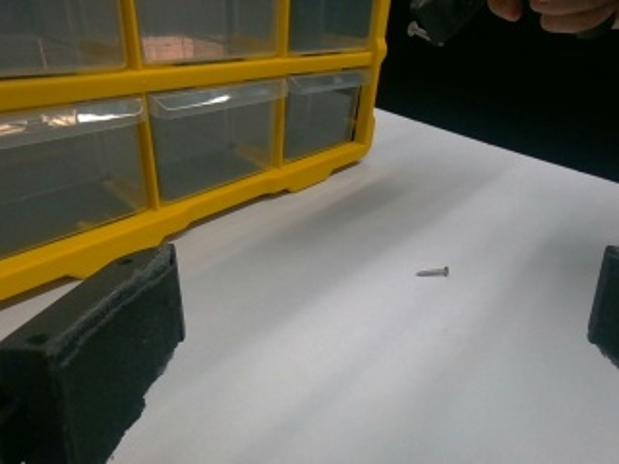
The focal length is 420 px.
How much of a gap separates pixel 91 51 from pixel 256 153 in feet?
0.487

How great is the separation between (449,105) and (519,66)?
0.110 meters

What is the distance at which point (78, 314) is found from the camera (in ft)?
0.209

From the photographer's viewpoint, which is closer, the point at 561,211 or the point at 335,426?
the point at 335,426

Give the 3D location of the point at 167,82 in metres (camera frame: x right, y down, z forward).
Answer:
(-0.088, -0.093, 0.269)

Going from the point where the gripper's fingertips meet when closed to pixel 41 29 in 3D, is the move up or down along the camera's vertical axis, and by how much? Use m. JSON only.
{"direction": "up", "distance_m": 0.107}

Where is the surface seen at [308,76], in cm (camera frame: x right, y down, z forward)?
(0.0, -13.3, 35.8)

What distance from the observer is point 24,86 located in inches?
8.55

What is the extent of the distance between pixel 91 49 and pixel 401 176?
305 mm

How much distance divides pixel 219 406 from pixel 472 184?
1.166ft

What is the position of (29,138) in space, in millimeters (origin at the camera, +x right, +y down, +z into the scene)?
(-140, -47, 224)

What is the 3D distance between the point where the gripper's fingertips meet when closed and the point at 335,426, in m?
0.124

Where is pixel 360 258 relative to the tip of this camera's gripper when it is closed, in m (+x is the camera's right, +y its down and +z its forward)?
(0.020, 0.012, 0.207)

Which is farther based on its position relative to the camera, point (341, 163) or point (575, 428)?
point (341, 163)

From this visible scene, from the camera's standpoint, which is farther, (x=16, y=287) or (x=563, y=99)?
(x=563, y=99)

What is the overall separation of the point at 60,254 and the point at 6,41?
11.5 cm

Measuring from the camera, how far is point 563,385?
0.747 feet

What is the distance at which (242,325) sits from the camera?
0.832 feet

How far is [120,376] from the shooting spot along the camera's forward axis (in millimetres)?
71

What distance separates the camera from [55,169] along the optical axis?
9.91 inches

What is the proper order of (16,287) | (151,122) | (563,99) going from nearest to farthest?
(16,287), (151,122), (563,99)

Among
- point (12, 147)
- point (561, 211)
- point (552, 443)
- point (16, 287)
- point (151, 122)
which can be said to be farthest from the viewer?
point (561, 211)

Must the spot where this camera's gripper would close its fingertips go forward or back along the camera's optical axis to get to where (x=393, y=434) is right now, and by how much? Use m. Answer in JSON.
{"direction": "forward", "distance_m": 0.087}

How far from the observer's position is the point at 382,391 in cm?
21.9

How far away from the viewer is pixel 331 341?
0.247 m

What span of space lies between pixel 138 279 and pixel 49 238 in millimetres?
231

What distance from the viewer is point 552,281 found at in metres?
0.310
